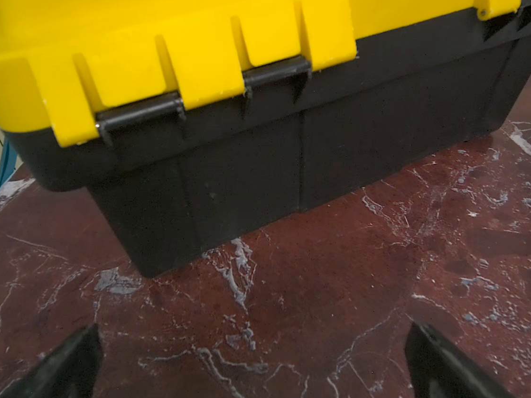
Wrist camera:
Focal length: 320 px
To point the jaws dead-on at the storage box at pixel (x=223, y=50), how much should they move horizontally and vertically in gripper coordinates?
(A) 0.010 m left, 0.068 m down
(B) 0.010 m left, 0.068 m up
(B) 0.010 m left, 0.068 m up
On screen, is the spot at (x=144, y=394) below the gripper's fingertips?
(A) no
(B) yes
(B) yes
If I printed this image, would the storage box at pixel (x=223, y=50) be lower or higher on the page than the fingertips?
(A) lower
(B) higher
(B) higher
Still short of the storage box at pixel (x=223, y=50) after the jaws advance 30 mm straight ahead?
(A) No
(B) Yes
(B) Yes
